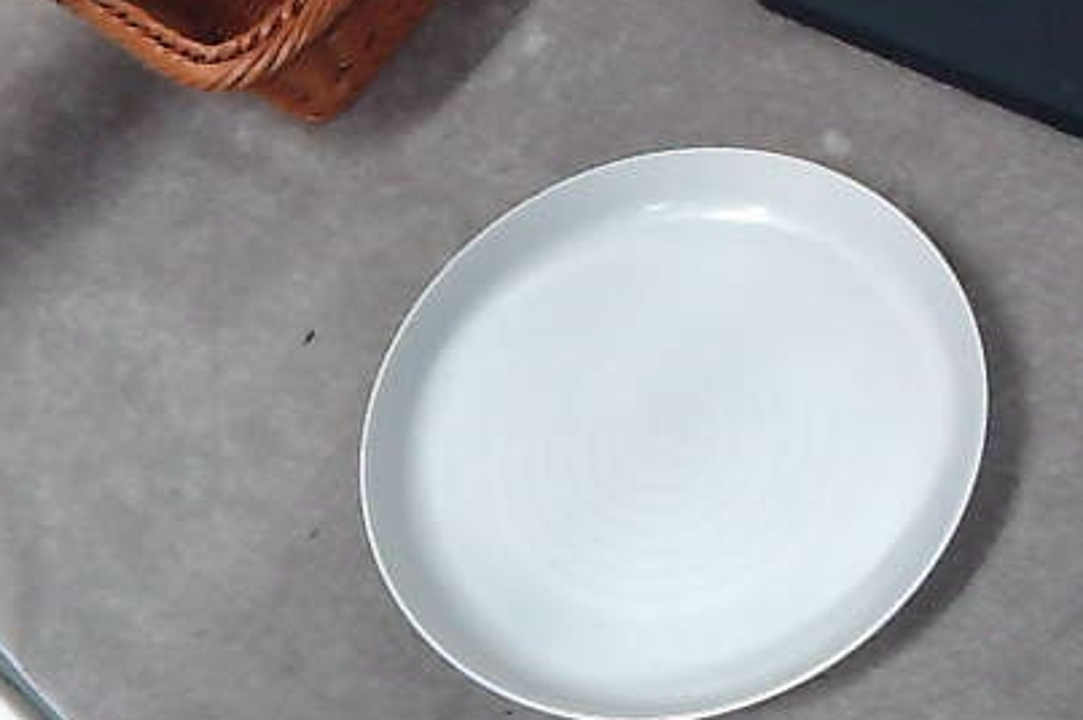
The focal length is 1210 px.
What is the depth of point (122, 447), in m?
0.439
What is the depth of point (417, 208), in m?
0.435
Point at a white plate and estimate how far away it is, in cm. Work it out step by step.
Position in the image: (678, 415)
Endpoints: (386, 580), (960, 292)
Apparent span = √((960 - 386)² + (580 - 292)²) = 642 px
True span ≈ 18.3 cm
Distance = focal length · true span / apparent span = 1210 · 18.3 / 642 = 34.5 cm
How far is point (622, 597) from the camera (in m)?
0.352
